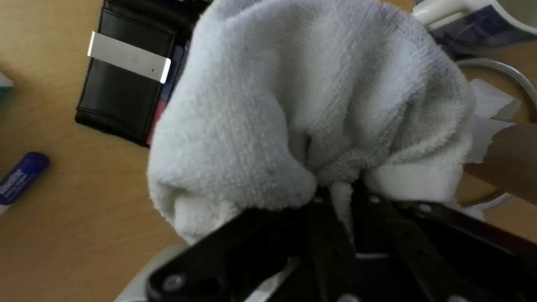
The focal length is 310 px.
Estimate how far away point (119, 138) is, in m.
0.268
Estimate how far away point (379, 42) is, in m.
0.118
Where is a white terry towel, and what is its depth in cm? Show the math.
Position in the image: (291, 86)
Edge pixels: (155, 129), (465, 79)
Size in the image = √((465 - 155)² + (129 - 79)²) = 314 px
Real size ≈ 11.7 cm
Depth = focal length × real size / size in the image = 310 × 11.7 / 314 = 11.6 cm
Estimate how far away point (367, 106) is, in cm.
12.3
